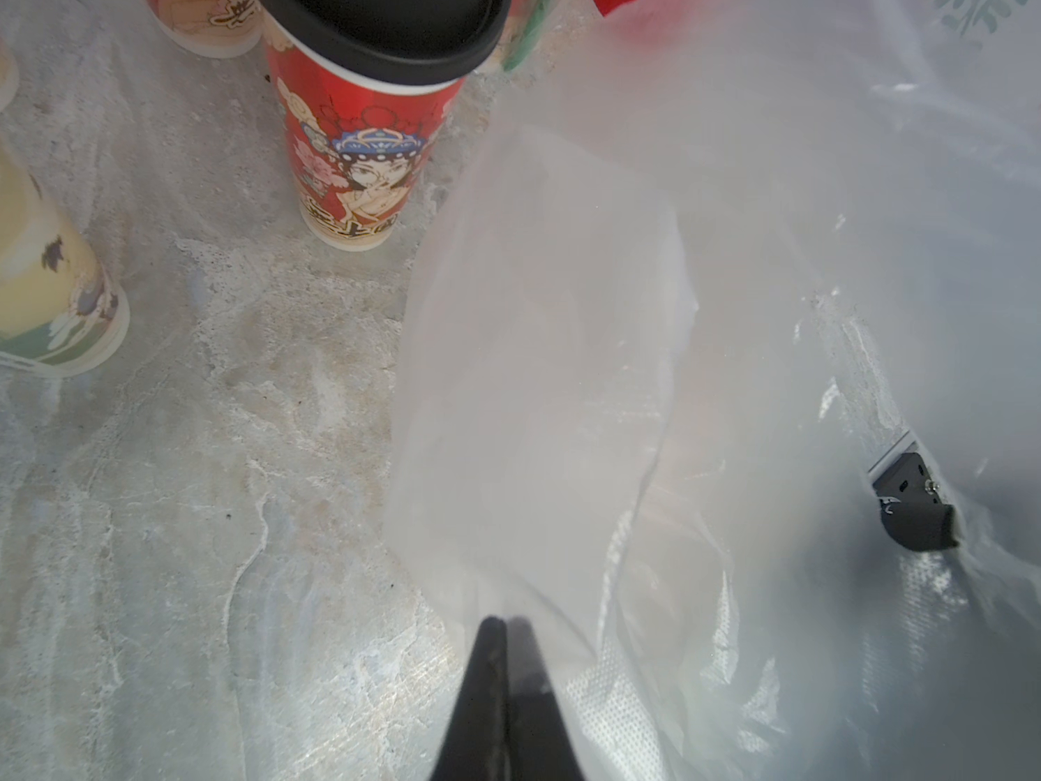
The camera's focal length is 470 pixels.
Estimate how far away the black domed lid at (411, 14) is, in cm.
14.4
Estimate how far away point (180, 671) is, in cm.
22.9
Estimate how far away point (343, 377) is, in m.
0.28
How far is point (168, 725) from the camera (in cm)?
22.4
